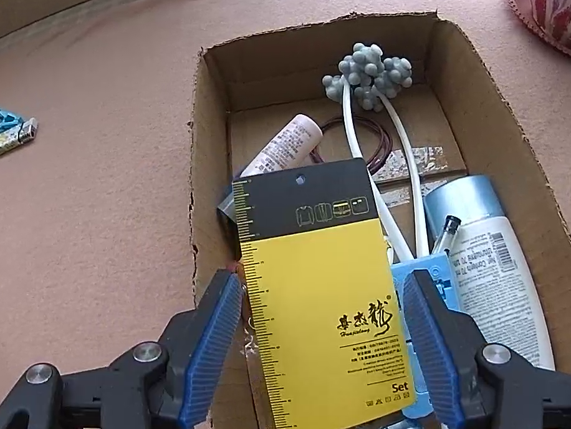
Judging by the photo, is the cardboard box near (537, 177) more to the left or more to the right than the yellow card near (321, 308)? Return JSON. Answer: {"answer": "right"}
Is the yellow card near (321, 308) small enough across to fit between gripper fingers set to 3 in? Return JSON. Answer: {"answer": true}
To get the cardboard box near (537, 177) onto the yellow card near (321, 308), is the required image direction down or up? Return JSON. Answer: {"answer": "down"}
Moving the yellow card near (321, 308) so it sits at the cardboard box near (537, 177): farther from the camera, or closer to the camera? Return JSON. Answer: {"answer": "farther"}
